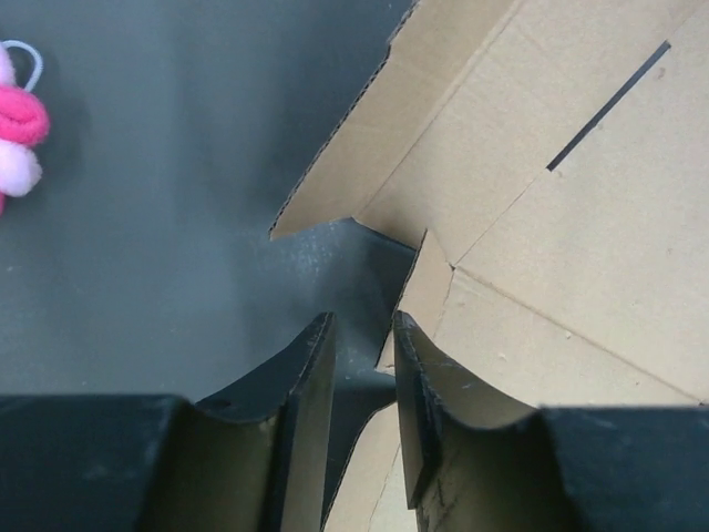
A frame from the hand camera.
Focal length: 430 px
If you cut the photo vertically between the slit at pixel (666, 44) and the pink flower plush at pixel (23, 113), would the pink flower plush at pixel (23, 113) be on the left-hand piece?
yes
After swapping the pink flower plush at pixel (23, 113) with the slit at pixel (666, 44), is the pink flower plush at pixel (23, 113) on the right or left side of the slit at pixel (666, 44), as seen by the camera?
right
